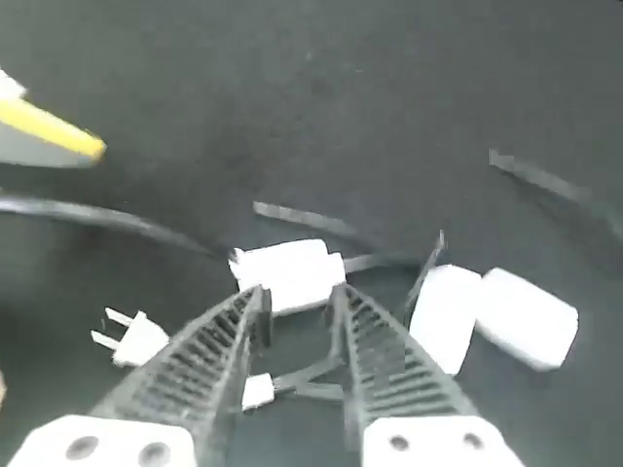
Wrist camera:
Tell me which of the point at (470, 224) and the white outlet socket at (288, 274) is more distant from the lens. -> point at (470, 224)
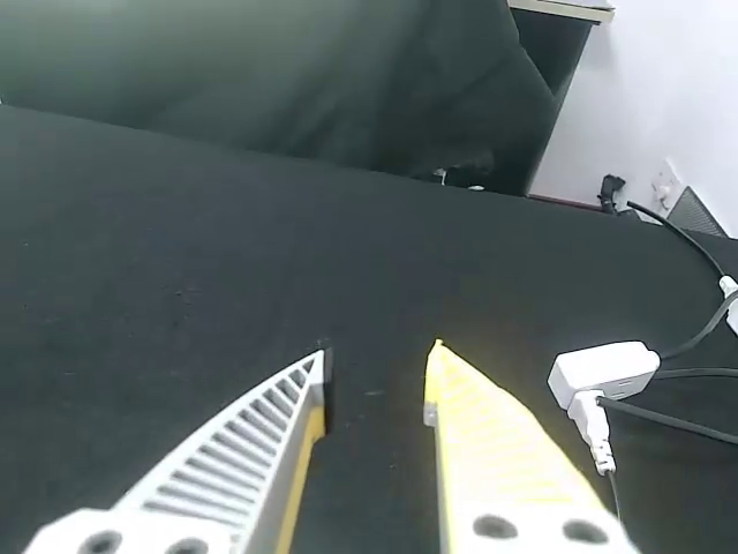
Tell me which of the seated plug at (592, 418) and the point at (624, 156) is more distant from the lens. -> point at (624, 156)
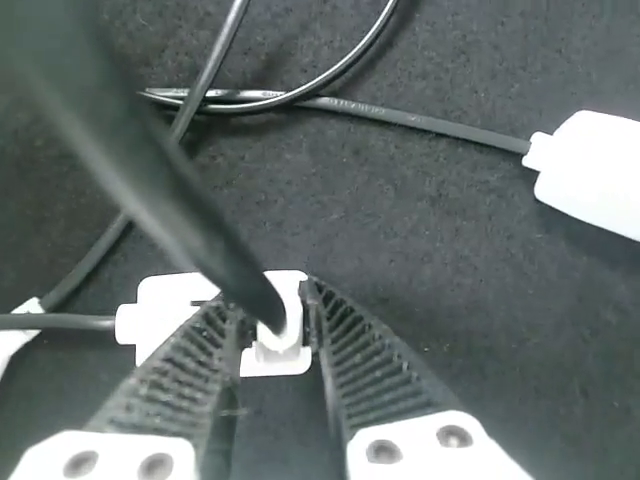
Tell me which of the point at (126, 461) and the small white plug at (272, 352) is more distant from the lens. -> small white plug at (272, 352)
